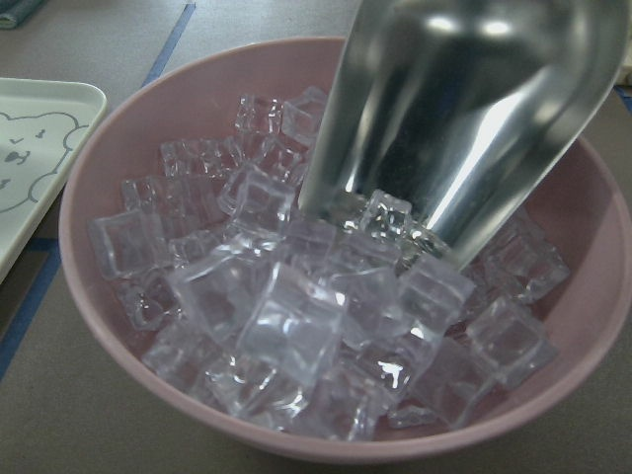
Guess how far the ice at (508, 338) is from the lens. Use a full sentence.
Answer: The depth of the ice at (508, 338) is 167 mm.
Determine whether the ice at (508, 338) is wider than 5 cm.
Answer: No
